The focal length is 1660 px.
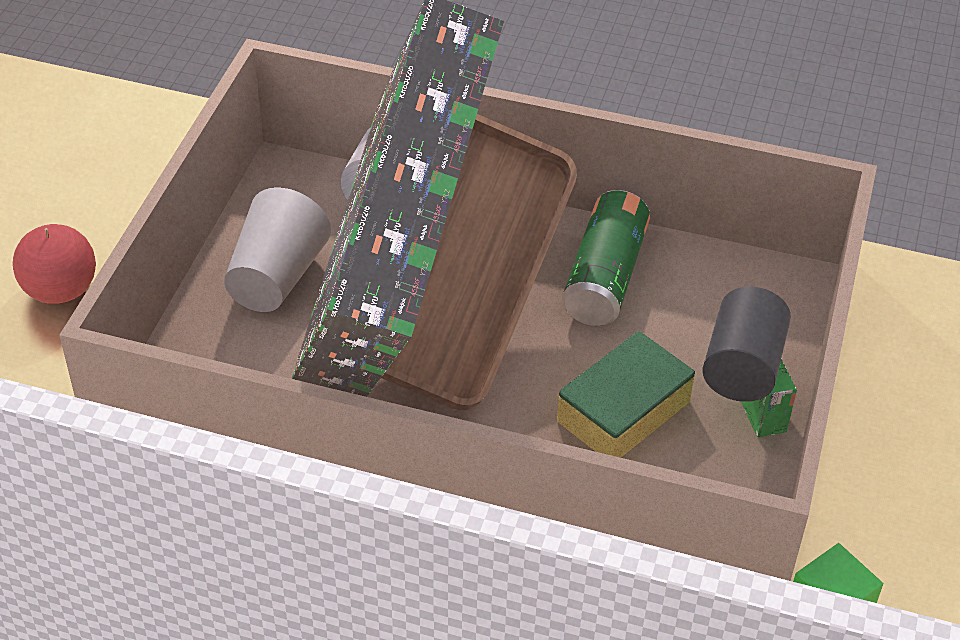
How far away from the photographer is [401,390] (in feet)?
4.743

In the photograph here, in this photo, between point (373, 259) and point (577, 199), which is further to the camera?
point (577, 199)

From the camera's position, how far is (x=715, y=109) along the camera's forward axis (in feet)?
9.580

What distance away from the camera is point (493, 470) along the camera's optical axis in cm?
128.8

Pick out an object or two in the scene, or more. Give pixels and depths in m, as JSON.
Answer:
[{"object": "cylinder", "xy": [747, 344], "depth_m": 1.331}, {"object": "cup", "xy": [275, 248], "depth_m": 1.466}]

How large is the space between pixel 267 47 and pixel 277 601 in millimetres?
751

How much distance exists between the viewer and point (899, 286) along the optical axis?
5.074 ft

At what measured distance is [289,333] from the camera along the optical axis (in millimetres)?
1488

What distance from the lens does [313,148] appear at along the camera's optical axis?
64.96 inches

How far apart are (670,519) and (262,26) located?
6.539 ft

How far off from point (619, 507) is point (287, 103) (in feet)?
1.878

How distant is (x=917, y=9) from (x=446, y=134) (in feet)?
6.977

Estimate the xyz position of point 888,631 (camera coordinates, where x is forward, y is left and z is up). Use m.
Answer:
(0.818, -0.201, -0.153)

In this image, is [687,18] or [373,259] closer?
[373,259]

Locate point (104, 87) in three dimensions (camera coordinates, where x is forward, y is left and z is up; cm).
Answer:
(172.1, 38.8, 24.0)

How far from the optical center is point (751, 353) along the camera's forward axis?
1325mm

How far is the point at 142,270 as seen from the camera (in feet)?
4.699

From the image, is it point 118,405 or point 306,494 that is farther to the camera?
point 118,405
